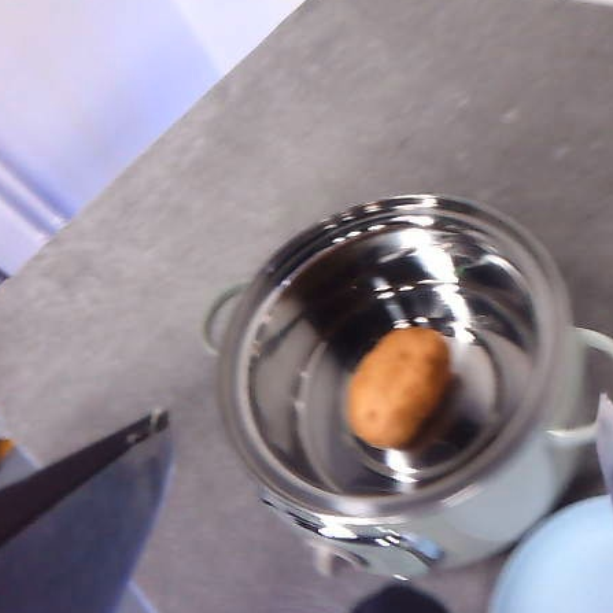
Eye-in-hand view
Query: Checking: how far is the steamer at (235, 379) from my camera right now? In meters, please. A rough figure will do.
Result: Estimated at 0.42 m.
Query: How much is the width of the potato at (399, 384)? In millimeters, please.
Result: Approximately 65 mm.
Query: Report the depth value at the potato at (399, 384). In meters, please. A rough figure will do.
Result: It's roughly 0.42 m from the lens.
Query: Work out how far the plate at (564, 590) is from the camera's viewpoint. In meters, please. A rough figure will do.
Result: Looks like 0.41 m.
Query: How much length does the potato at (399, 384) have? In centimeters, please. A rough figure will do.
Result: I'd say 9 cm.
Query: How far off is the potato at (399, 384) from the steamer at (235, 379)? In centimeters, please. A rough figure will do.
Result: They're about 11 cm apart.
